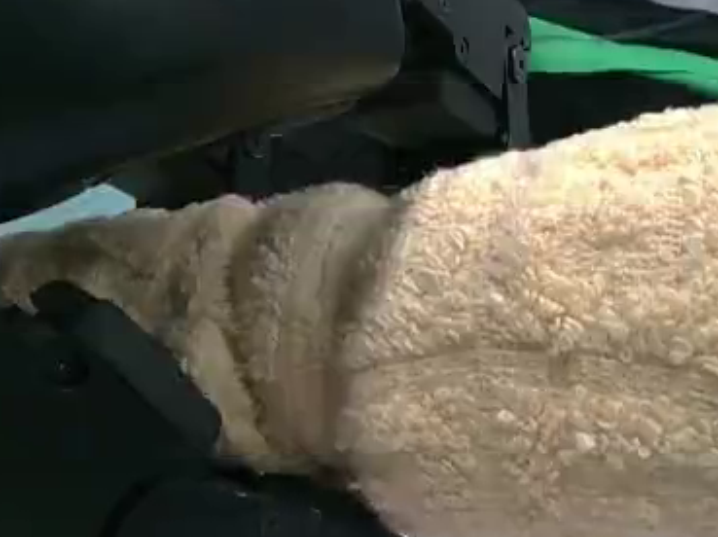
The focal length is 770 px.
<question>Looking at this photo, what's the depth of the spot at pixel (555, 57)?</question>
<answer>Its depth is about 81.6 cm.</answer>
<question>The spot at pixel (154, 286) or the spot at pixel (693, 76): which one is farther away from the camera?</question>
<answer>The spot at pixel (693, 76) is farther.</answer>
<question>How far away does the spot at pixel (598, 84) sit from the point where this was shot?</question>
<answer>77.0 cm from the camera.</answer>
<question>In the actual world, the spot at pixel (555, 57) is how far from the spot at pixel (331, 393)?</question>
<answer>Somewhere around 79.4 cm.</answer>
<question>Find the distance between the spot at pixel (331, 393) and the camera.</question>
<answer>9.2 cm.</answer>
